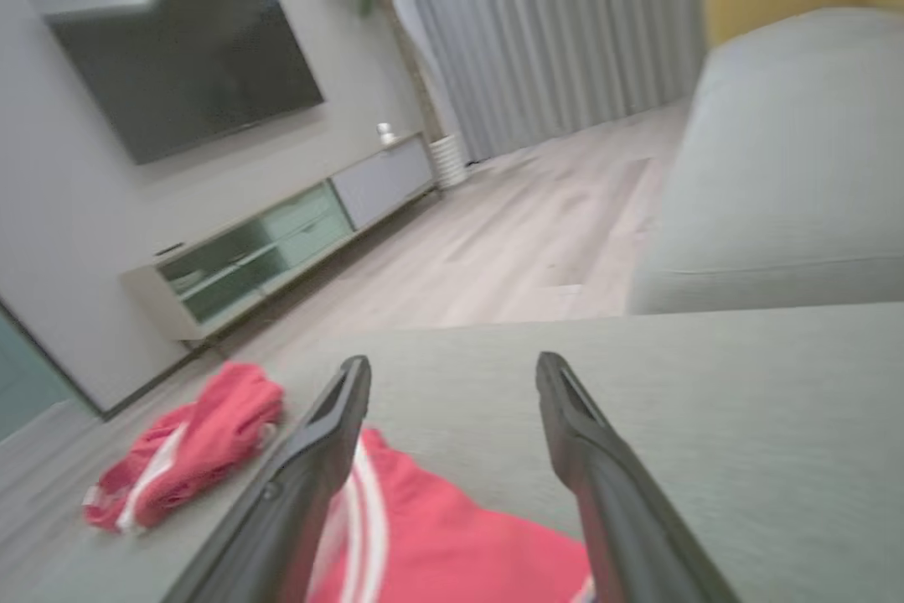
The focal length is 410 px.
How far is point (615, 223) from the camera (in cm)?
146.3
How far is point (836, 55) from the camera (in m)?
0.802
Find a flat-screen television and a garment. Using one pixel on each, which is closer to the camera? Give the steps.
Flat-screen television: pixel (192, 67), depth ≈ 192.6 cm
Garment: pixel (214, 432), depth ≈ 34.0 cm
Depths: 34.0 < 192.6
Answer: garment
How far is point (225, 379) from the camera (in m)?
0.403
